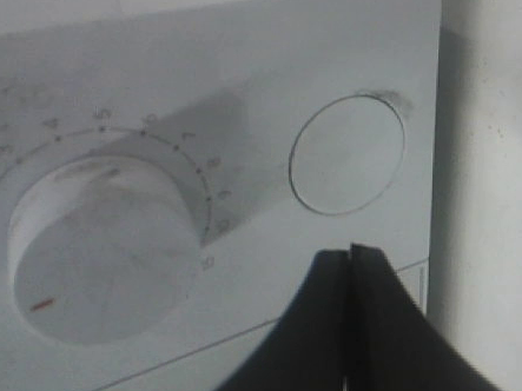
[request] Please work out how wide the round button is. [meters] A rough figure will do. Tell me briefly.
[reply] That'd be about 0.04 m.
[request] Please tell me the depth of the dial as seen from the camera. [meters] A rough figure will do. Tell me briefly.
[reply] 0.12 m from the camera.
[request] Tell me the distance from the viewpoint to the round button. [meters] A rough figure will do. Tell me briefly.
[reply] 0.16 m from the camera.
